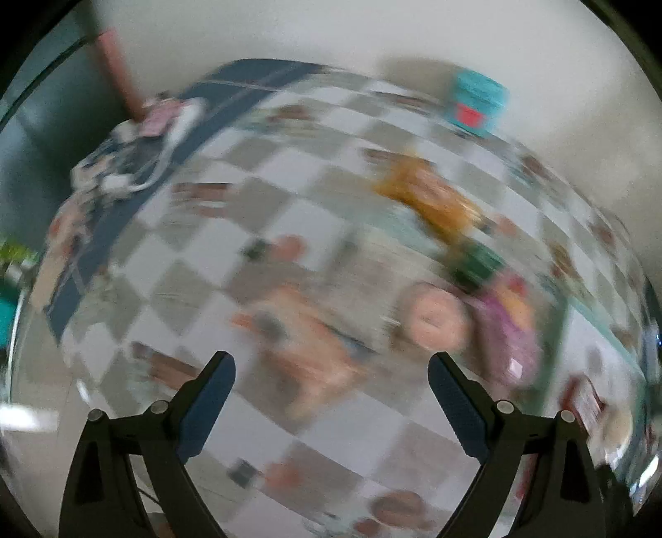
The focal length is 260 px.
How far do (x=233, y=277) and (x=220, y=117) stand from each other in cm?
29.3

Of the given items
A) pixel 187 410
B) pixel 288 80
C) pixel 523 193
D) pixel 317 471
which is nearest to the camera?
pixel 187 410

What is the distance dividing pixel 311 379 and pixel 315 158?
239mm

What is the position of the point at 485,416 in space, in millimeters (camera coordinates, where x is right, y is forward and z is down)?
(50, 63, 42)

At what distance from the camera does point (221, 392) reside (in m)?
0.091

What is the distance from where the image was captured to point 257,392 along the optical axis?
0.186m

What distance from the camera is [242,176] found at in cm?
26.4

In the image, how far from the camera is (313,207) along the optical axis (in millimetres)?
246

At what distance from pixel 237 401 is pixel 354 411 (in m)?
0.095

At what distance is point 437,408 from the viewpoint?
18.0 centimetres

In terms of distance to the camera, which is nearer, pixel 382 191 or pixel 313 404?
pixel 313 404

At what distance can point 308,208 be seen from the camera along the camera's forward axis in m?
0.246

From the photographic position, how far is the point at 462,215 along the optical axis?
20.1 cm

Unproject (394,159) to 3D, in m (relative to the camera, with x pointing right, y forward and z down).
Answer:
(0.077, 0.271, -0.150)

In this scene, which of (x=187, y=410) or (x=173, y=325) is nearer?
(x=187, y=410)

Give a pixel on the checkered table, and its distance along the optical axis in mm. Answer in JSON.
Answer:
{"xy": [207, 265], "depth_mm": 226}

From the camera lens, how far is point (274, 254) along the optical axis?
22.9 cm

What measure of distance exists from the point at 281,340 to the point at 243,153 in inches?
9.73
